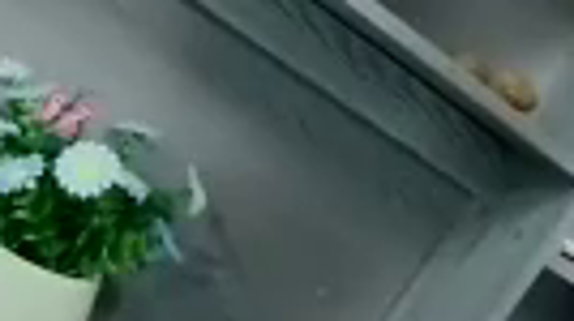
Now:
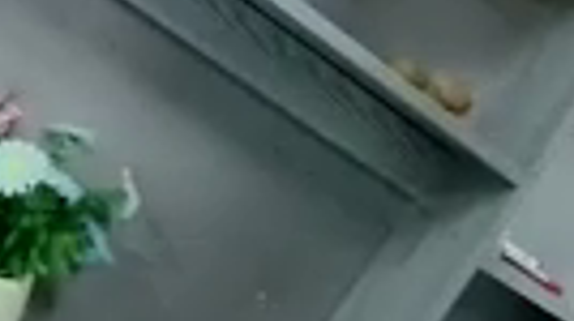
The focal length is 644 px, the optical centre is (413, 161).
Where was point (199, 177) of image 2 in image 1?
[263, 174]
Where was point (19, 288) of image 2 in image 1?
[88, 288]
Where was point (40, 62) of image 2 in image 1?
[104, 59]
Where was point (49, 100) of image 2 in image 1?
[114, 98]
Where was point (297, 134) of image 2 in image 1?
[360, 131]
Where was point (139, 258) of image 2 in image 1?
[204, 256]
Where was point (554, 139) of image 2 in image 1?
out of view
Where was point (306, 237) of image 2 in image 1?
[368, 233]
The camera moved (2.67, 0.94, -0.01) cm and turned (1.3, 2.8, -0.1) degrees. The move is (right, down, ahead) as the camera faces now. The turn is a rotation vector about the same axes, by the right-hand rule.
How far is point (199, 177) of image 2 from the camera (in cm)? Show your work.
Match in image 1: (263, 174)
Lens distortion: too large to triangulate
Depth ≈ 51.7 cm
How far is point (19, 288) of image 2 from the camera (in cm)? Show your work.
Match in image 1: (88, 288)
Lens distortion: too large to triangulate
Depth ≈ 40.4 cm
